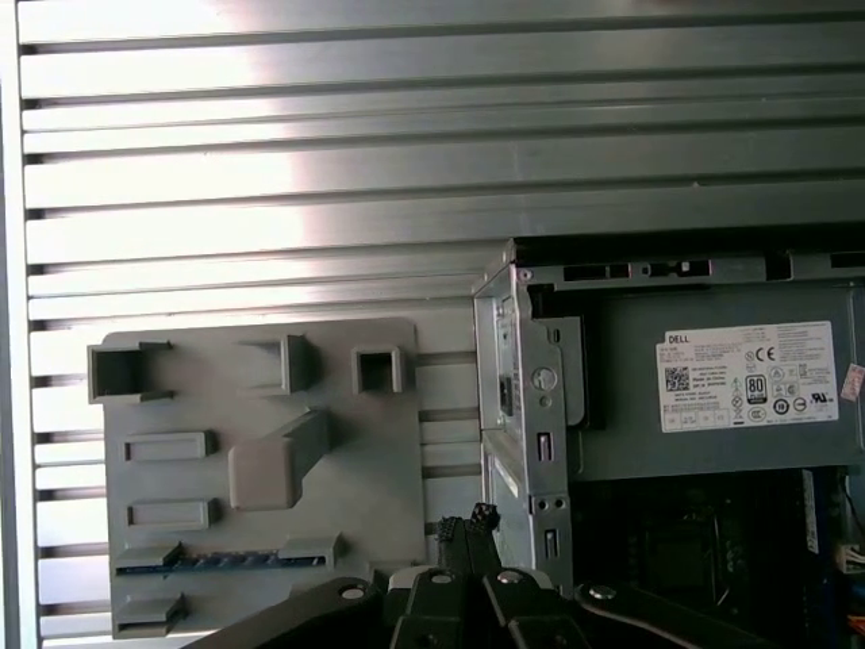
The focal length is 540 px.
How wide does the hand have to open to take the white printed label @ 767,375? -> 1.7 inches
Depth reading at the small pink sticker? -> 8.9 inches
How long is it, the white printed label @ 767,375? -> 3.1 inches
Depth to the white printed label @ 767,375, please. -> 8.9 inches
